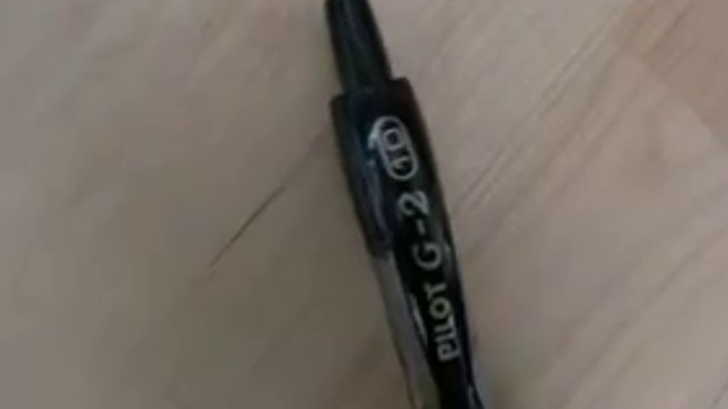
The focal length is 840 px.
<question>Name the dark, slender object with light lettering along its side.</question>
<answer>A black pen</answer>
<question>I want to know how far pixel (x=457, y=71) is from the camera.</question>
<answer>Around 9.4 centimeters.</answer>
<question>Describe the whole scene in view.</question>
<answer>A black Pilot G-2 pen lies on a pale, wood-grained surface, running from the top of the view down past the bottom edge. Light lettering is printed along its side, and the surface around it is clear of other objects.</answer>
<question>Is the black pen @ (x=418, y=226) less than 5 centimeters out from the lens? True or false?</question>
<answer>False.</answer>
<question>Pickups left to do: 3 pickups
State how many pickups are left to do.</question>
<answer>3 pickups</answer>
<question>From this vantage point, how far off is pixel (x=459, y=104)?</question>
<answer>Around 9.4 centimeters.</answer>
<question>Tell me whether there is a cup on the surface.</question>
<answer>No, there is no cup in view.</answer>
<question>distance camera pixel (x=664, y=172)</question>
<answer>Around 10.0 centimeters.</answer>
